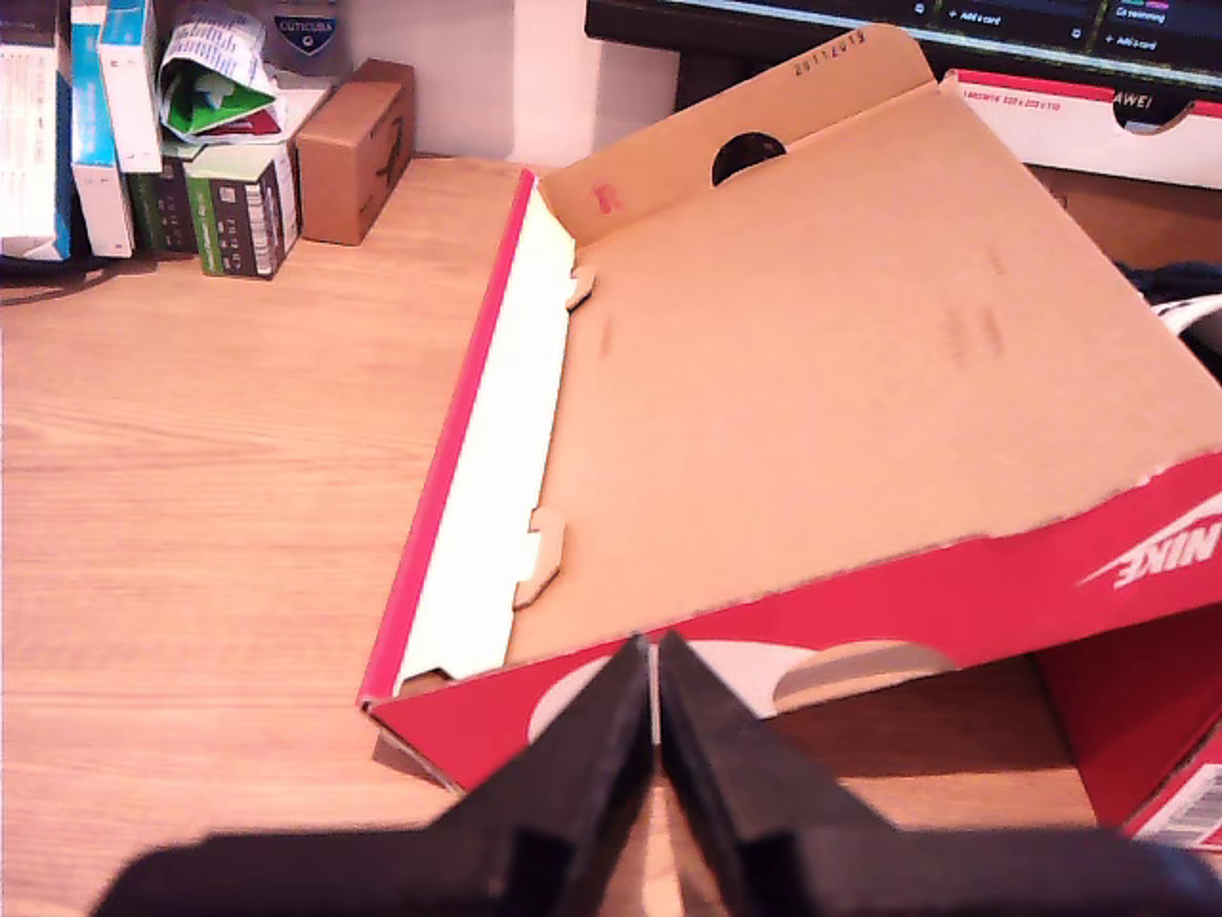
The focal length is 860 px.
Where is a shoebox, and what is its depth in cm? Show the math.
Position in the image: (825, 409)
Edges: (431, 467), (1137, 293)
Apparent size = sqrt((1137 - 431)^2 + (467 - 293)^2) = 727 px
True size: about 19.9 cm
Depth = focal length * true size / apparent size = 860 * 19.9 / 727 = 23.5 cm
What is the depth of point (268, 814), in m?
0.218
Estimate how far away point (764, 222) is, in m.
0.366
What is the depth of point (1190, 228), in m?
0.470
